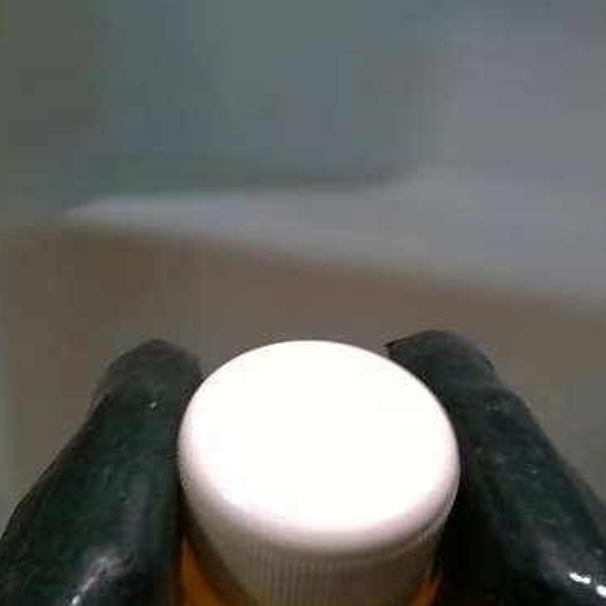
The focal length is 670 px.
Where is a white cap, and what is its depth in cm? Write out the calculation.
Pixel: (321, 454)
Edge pixels: (182, 484), (456, 484)
Size in pixels = 456 - 182 = 274 px
Real size ≈ 2.6 cm
Depth = focal length · real size / size in pixels = 670 · 2.6 / 274 = 6.4 cm
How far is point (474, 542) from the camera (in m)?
0.06
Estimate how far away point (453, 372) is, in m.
0.08
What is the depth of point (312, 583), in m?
0.06
